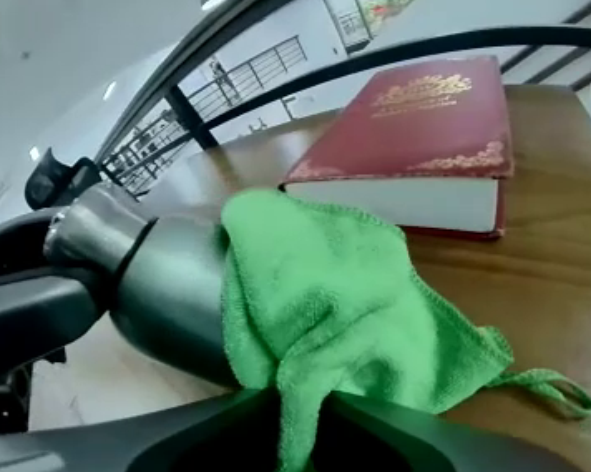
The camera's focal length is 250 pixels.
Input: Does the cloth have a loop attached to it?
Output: Yes, at one corner.
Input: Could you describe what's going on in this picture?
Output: A gripper is holding a green cloth against a dark metallic bottle-like container above a wooden table. A thick red book with gold decoration lies on the table. Behind it are black railings and a bright, white-walled interior.
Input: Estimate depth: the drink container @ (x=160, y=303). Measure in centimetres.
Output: 10.4cm
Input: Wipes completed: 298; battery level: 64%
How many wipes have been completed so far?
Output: 298 wipes
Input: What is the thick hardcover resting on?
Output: The red book is resting on the wooden table.
